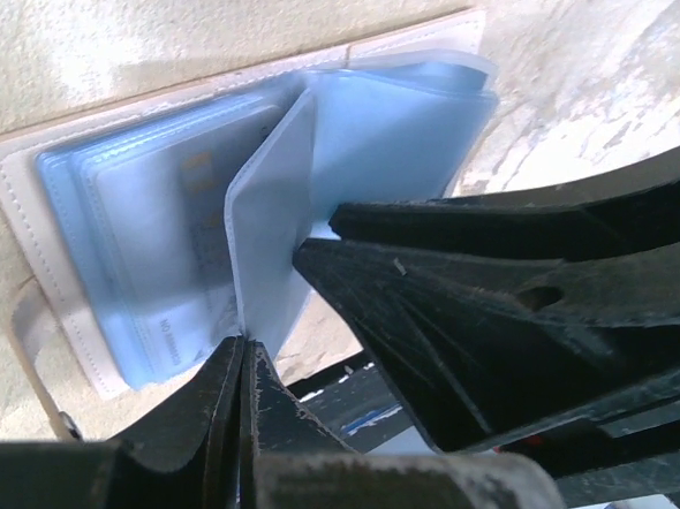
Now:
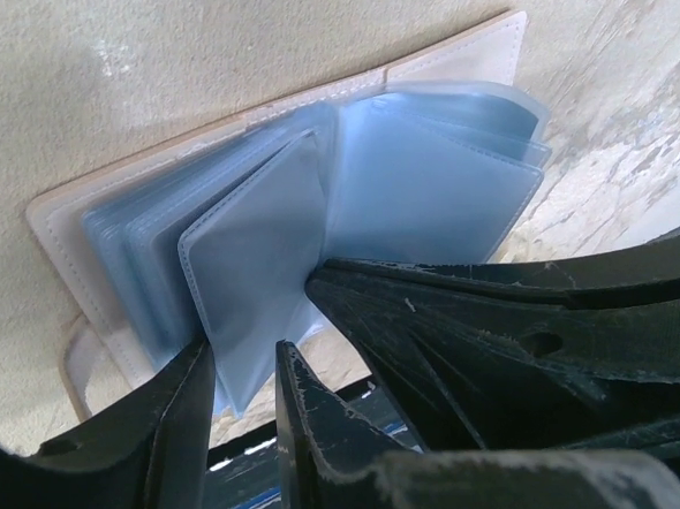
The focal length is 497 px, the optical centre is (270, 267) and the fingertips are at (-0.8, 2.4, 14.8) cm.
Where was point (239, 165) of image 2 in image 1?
[201, 123]
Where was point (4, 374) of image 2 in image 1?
out of view
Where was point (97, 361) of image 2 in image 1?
[45, 332]
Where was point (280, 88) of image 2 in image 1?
[247, 55]
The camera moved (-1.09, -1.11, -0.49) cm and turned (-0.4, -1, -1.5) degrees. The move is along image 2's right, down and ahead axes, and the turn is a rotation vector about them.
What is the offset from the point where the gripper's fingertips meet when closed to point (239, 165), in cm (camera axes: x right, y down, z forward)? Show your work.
In image 1: (201, 123)
Lens distortion: small
Corrected for the turn = (201, 123) rotated by (0.4, 1, 1.5) degrees = (214, 118)
Parallax in y = 118 - 165 = -47 px
Pixels from centre = 118 - 267 = -149 px
Depth = (focal length * move down - pixels from centre * move ahead) / parallax = (497 * (-1.11) - (-149) * (-0.49)) / (-47) = (-551.67 - 73.01) / (-47) = -624.68 / (-47) = 13.3 cm
Right of the camera = (x - centre x) * depth / focal length = (239 - 270) * 13.3 / 497 = -0.8 cm
Down from the camera = (y - centre y) * depth / focal length = (165 - 267) * 13.3 / 497 = -2.7 cm
From the fingertips = (right, down, depth) - fingertips = (-0.8, -2.7, 13.3) - (-0.8, 2.4, 14.8) = (0.0, -5.1, -1.5) cm
Would the fingertips close on that exact spot? no
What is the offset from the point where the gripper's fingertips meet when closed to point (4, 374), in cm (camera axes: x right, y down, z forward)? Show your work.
In image 1: out of view, so can't triangulate
Depth: about 14.5 cm
Right of the camera: about -7.9 cm
Down from the camera: about 3.2 cm
From the fingertips = (right, down, depth) - fingertips = (-7.9, 3.2, 14.5) - (-0.8, 2.4, 14.8) = (-7.1, 0.8, -0.3) cm
Would the fingertips close on that exact spot? no
